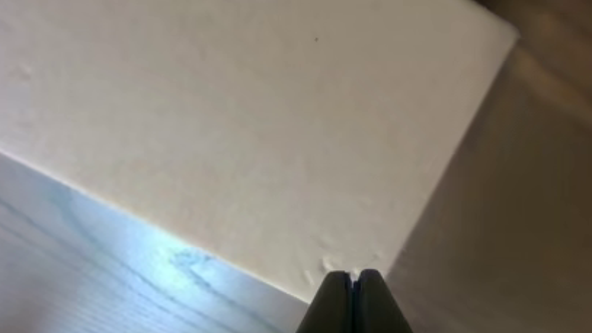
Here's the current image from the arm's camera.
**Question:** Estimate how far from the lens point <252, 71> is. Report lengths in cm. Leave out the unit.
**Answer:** 17.9

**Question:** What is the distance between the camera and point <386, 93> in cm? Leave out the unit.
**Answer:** 18.4

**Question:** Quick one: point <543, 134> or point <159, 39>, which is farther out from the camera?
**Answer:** point <543, 134>

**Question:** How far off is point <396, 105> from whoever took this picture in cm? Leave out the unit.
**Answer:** 18.5

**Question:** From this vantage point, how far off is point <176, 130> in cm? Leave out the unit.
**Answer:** 18.0

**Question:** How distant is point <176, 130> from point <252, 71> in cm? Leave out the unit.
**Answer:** 3.5

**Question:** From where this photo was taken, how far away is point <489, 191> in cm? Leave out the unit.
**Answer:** 30.4

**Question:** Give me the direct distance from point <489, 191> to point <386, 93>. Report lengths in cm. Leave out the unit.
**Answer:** 15.9

